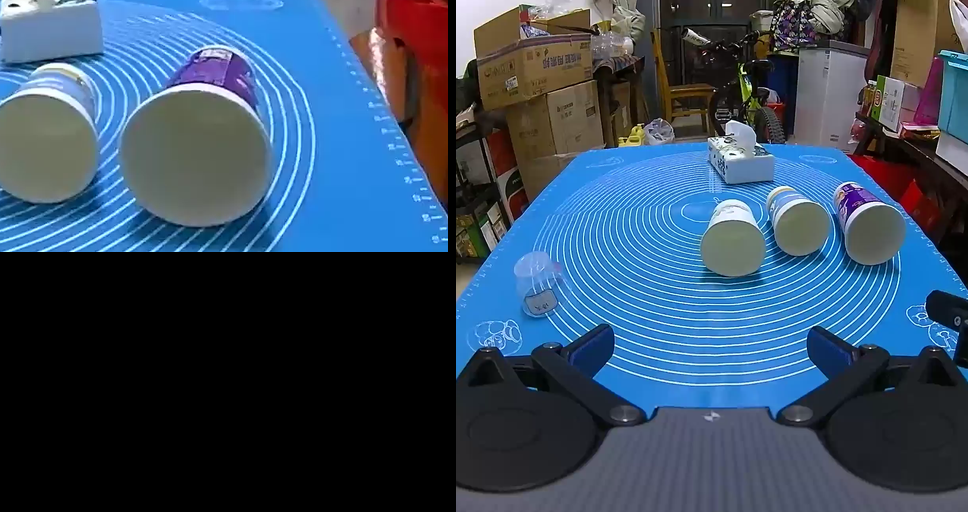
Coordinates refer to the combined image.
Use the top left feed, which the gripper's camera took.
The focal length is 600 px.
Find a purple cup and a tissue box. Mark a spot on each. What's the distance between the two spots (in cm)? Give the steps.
Purple cup: pixel (197, 149), depth ≈ 30.5 cm
Tissue box: pixel (52, 21), depth ≈ 49.5 cm
Offset across the image ≈ 16.1 cm
Depth offset = 49.5 − 30.5 = 19.0 cm
Total distance = √(offset across the image² + depth offset²) = √(16.1² + 19.0²) = 24.9 cm
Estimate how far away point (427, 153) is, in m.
0.735
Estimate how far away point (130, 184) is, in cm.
31.8
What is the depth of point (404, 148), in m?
0.390
